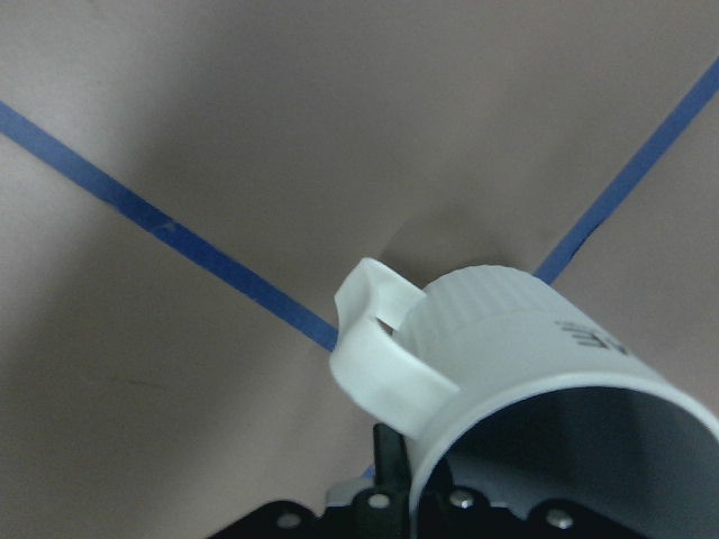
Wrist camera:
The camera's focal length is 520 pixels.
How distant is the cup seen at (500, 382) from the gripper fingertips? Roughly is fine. 5 cm
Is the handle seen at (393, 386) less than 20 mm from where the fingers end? nope
